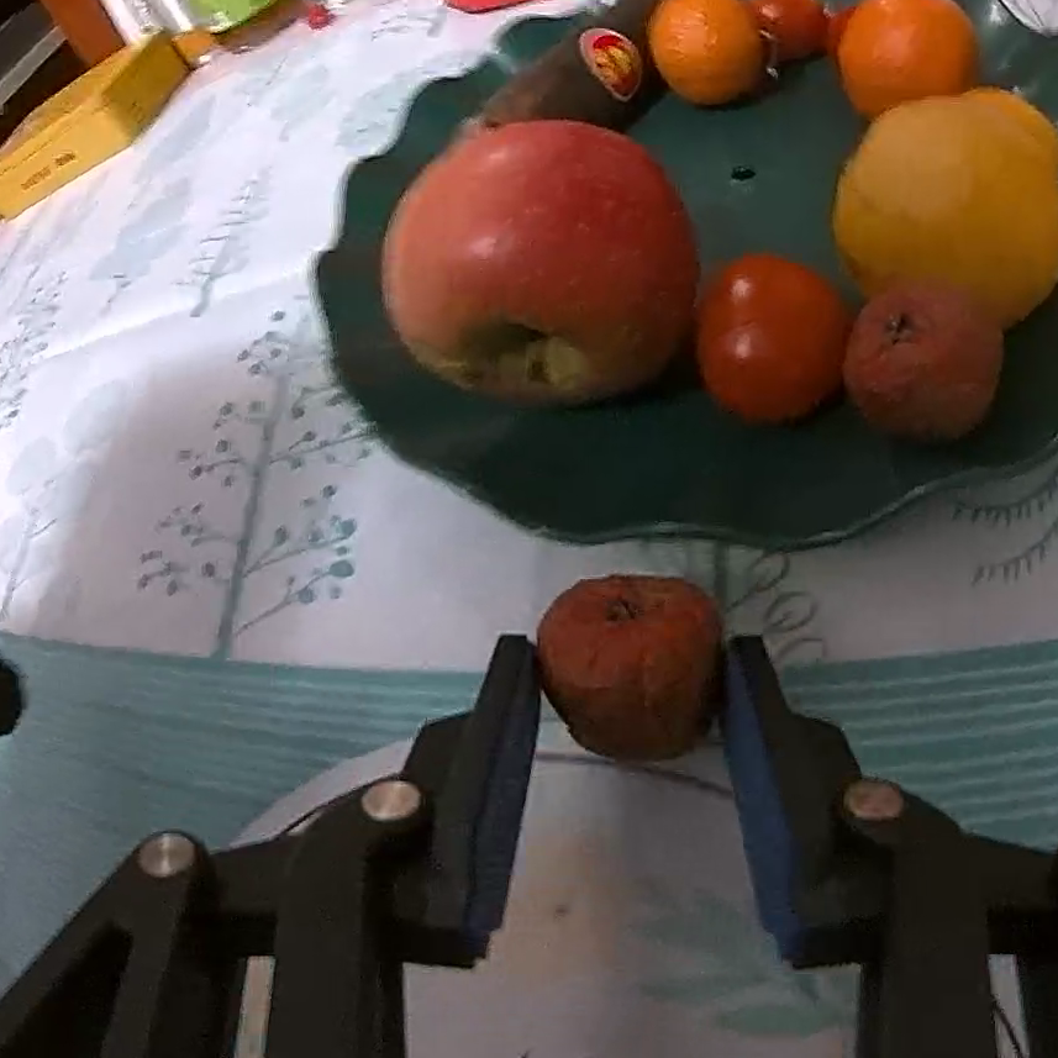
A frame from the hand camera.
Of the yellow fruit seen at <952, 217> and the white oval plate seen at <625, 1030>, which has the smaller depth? white oval plate
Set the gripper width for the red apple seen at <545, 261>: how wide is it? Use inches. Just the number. 2.5
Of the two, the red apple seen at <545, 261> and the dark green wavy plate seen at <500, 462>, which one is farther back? dark green wavy plate
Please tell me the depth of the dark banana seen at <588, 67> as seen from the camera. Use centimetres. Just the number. 21.3
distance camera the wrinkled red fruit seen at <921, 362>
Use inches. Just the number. 4.9
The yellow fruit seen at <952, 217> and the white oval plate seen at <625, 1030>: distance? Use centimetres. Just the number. 16.4
